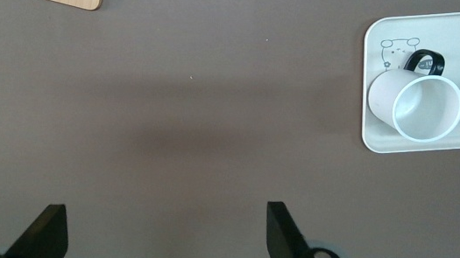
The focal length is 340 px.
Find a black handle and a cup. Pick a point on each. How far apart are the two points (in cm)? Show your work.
Black handle: at (437, 67), depth ~ 51.3 cm
Cup: at (421, 105), depth ~ 54.2 cm
Offset in the image plane ~ 6.0 cm
Depth offset = 54.2 - 51.3 = 2.9 cm
Total distance = sqrt(offset in the image plane**2 + depth offset**2) = sqrt(6.0**2 + 2.9**2) = 6.7 cm
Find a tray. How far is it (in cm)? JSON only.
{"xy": [392, 38], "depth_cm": 52.4}
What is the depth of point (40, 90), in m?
0.549
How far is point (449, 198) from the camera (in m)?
0.573
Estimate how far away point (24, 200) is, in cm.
58.6
